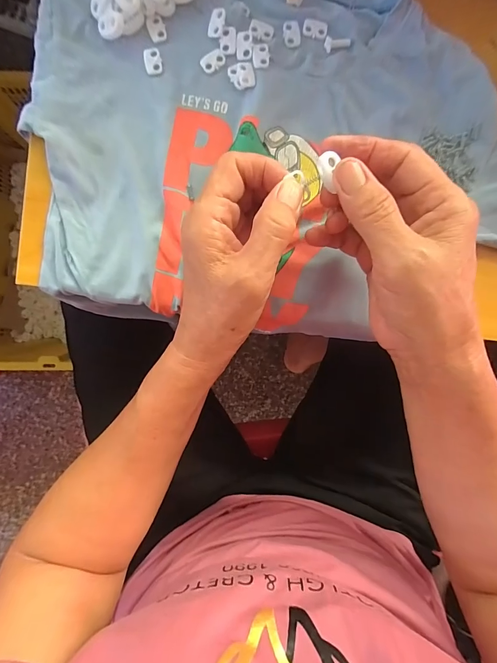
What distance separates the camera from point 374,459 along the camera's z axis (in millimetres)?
378

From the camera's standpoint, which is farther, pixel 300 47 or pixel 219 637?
pixel 300 47

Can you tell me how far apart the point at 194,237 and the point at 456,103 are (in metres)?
0.232

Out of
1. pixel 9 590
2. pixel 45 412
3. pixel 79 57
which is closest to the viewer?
pixel 9 590

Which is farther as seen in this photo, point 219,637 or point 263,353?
point 263,353

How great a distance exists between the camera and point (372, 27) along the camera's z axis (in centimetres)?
25.5

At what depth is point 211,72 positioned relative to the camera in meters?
0.256

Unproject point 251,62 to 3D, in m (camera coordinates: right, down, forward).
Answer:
(0.003, -0.204, 0.254)

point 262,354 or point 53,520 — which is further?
point 262,354

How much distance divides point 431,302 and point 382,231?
0.045 metres

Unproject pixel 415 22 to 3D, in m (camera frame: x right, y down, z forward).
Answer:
(0.125, -0.232, 0.250)

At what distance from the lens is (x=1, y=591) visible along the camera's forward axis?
0.757 ft

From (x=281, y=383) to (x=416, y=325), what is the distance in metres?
0.643

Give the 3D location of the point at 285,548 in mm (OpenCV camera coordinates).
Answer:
(32, 187, 288)

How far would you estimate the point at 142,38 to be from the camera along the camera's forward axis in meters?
0.253

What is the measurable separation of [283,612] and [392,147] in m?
0.281

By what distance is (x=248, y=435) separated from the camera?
55.3cm

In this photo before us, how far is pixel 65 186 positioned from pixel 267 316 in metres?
0.182

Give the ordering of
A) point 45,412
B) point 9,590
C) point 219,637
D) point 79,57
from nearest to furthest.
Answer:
point 219,637, point 9,590, point 79,57, point 45,412

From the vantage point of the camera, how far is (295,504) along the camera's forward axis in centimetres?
35.3

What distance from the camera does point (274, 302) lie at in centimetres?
26.4

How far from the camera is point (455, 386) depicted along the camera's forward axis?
0.191 metres

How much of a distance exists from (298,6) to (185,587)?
433 millimetres
